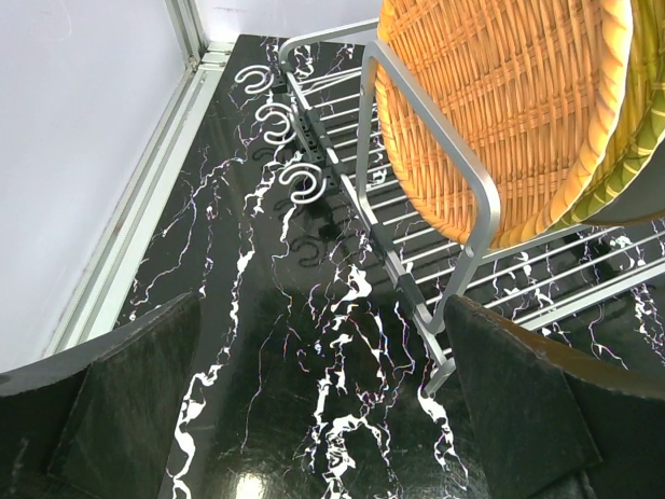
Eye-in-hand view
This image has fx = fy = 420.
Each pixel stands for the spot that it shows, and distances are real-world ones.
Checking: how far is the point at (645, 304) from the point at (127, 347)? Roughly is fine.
Around 501 mm
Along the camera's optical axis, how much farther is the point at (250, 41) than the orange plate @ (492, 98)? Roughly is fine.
Around 443 mm
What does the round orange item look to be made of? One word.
Wicker
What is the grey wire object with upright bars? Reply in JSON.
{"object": "dish rack"}
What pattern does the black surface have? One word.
Marble
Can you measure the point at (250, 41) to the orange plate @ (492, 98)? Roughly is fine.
Around 550 mm
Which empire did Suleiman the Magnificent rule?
The Ottoman Empire
